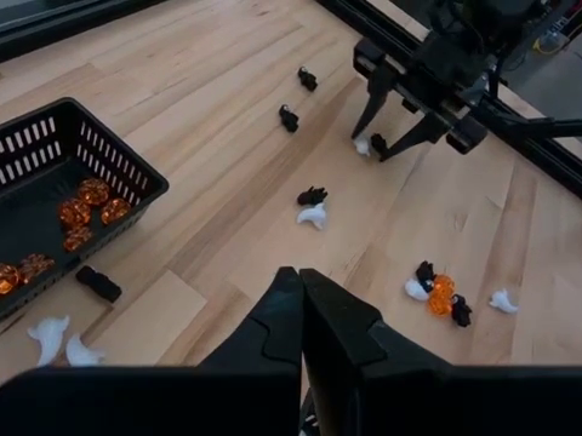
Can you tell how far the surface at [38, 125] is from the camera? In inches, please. around 11.2 inches
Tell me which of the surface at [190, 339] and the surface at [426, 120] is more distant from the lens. the surface at [426, 120]
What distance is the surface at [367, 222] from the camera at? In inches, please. around 17.1 inches
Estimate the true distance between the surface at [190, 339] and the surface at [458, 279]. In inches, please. around 11.9 inches
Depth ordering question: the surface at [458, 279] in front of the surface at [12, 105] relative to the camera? no
